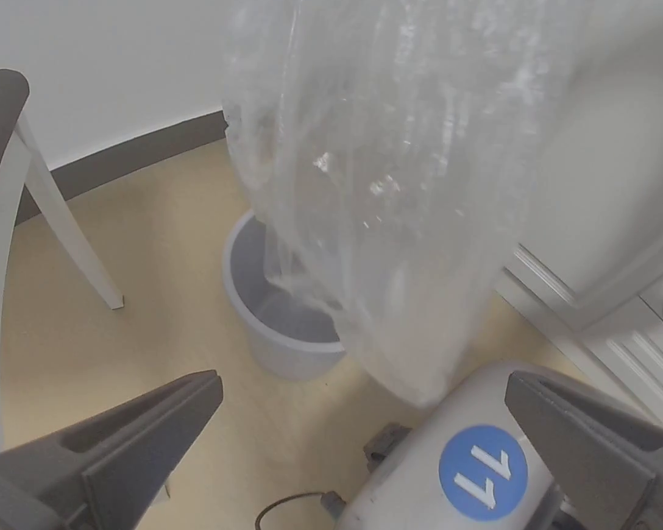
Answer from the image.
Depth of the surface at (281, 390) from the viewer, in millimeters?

It's 529 mm away.

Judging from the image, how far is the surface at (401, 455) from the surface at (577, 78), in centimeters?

~58.2 cm

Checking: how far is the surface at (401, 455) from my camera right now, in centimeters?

Roughly 29.6 cm from the viewpoint.

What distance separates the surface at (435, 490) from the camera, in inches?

Roughly 10.2 in from the viewpoint.

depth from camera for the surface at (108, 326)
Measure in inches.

Looks like 20.3 in.

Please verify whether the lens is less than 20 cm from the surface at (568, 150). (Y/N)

N

